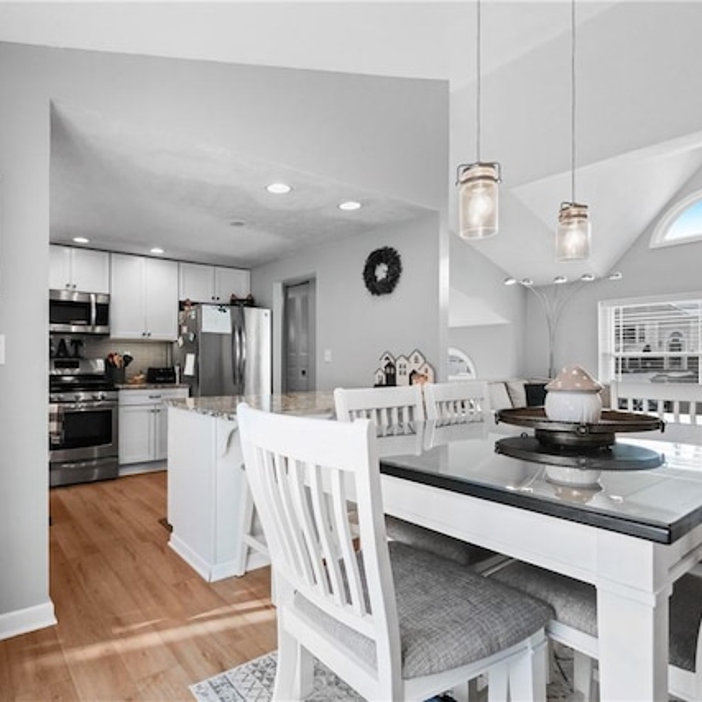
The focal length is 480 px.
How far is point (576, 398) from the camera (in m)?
1.358
